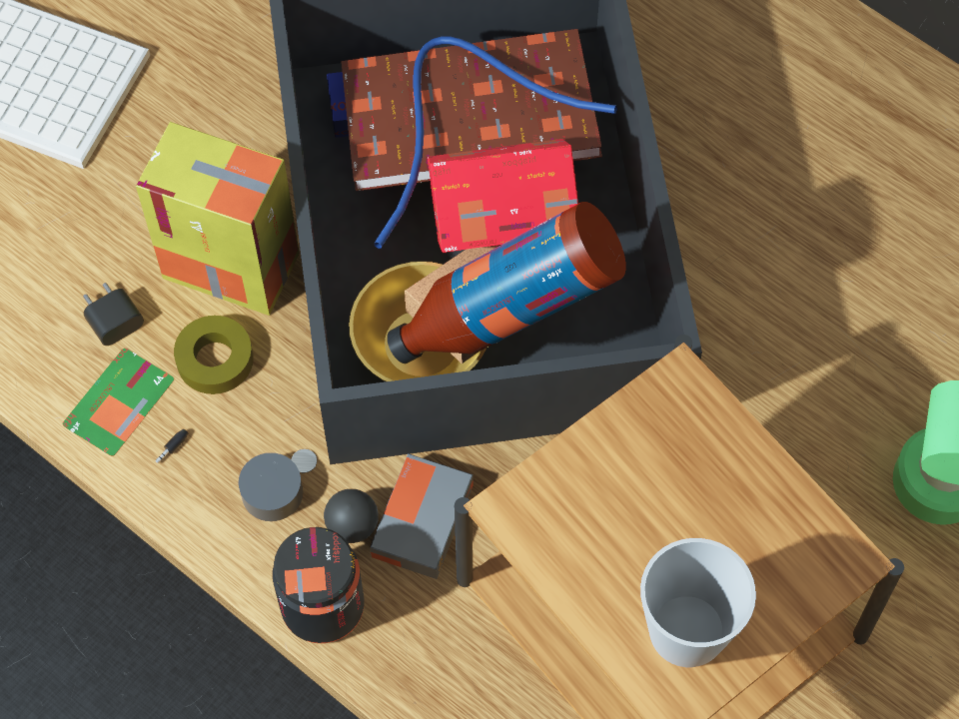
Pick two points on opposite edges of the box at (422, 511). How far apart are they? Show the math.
Physical span ≈ 9.0 cm
Endpoints: (401, 567), (441, 465)
Span in pixels = sqrt((441 - 401)^2 + (567 - 465)^2) = 110 px
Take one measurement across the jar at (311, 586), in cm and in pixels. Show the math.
Physical span ≈ 6.5 cm
Endpoints: (276, 592), (360, 578)
Span in pixels = sqrt((360 - 276)^2 + (592 - 578)^2) = 85 px
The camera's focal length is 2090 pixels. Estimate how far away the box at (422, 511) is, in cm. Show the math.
Distance from the camera = focal length * physical span / span in pixels = 2090 * 9.0 / 110 = 171.0 cm
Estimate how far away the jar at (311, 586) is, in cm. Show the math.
Distance from the camera = focal length * physical span / span in pixels = 2090 * 6.5 / 85 = 159.8 cm
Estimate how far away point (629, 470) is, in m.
1.548
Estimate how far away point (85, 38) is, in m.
1.887
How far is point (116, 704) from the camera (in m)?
2.367
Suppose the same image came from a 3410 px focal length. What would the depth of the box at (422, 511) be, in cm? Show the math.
Distance from the camera = focal length * physical span / span in pixels = 3410 * 9.0 / 110 = 279.0 cm
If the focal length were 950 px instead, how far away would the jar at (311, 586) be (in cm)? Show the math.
Distance from the camera = focal length * physical span / span in pixels = 950 * 6.5 / 85 = 72.6 cm
